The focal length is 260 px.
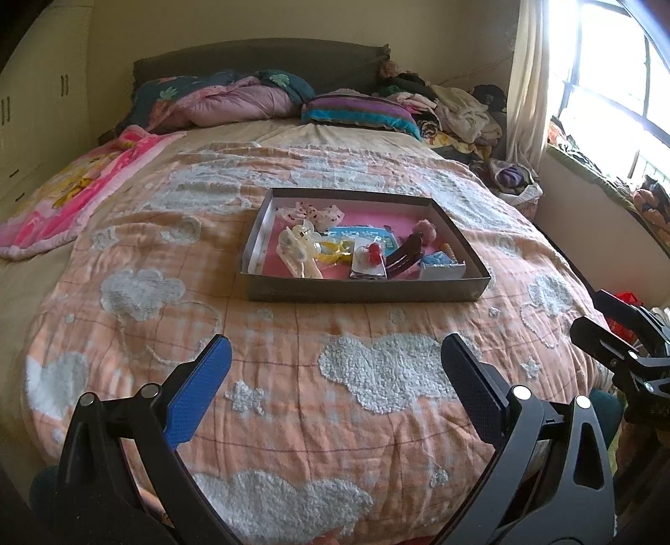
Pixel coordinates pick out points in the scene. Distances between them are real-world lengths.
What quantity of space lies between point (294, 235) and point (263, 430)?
195 mm

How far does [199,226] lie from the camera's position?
1.165ft

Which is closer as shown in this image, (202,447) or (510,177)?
(202,447)

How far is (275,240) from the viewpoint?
1.206ft

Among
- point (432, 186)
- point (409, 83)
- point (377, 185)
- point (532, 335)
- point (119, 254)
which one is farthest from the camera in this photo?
point (409, 83)

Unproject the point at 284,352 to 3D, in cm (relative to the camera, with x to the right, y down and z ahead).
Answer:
(-4.8, 8.1, 23.4)

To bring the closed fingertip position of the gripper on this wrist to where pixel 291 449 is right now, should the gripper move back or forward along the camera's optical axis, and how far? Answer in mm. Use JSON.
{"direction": "forward", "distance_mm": 39}

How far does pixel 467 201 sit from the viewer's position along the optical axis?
57.4 centimetres

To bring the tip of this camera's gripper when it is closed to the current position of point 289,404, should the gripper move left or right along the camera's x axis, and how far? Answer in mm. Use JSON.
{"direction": "left", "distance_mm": 38}

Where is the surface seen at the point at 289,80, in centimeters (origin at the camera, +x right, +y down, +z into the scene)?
(-23.7, -98.0, 108.4)

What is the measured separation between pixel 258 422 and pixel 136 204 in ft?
1.685

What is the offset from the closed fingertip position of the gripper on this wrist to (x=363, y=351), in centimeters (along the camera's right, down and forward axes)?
(2.9, 5.0, 11.6)

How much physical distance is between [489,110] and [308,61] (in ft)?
4.863

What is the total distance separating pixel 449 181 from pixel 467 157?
1.219 m

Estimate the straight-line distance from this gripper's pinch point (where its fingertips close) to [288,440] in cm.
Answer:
12.2

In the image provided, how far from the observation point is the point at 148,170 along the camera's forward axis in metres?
0.577

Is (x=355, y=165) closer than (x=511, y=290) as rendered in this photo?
No

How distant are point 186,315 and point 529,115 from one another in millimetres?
2160

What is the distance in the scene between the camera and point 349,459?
0.168 m

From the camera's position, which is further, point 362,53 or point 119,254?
point 362,53

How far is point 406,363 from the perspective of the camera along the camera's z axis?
243 millimetres

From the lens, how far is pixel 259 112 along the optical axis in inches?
44.16

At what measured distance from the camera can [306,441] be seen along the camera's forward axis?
176 mm

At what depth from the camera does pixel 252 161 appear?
59.1 cm

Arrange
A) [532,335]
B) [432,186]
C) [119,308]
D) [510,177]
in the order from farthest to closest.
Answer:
[510,177], [432,186], [532,335], [119,308]

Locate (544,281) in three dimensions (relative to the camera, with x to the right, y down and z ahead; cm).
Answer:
(38.7, 2.7, 36.0)

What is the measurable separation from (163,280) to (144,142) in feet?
2.616
